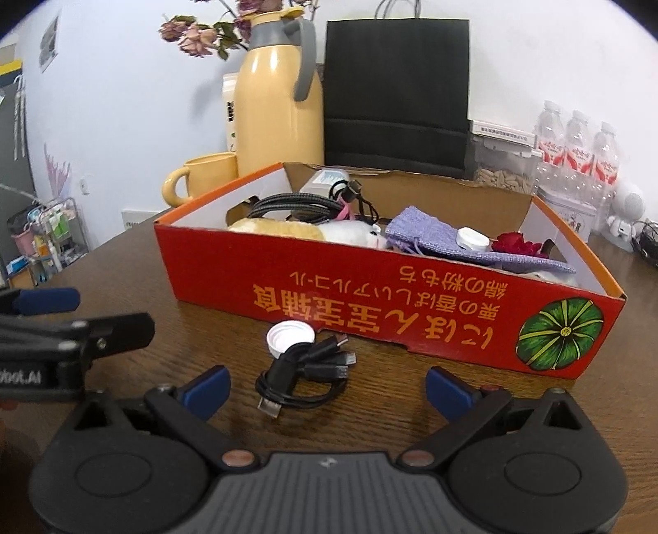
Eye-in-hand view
The difference in camera distance, the small white case at pixel (473, 238) minus the white cap at pixel (290, 337), is 3.6 centimetres.
Looking at the point at (534, 169) and the point at (288, 315), the one further back is the point at (534, 169).
The box wall at pixel (370, 312) has a depth from the camera of 17.9 centimetres.
Between the small white case at pixel (473, 238) and the box wall at pixel (370, 312), the distance is 11.8 centimetres.
The actual distance between the point at (199, 350) and the white cap at pixel (290, 337) is close to 6.4 centimetres.
In camera coordinates, the point at (518, 418) has a depth of 7.5 centimetres.
The camera depth at the point at (199, 350) is 19.2 centimetres.
Of the point at (256, 263) and the point at (517, 209), the one with the larger depth is the point at (517, 209).
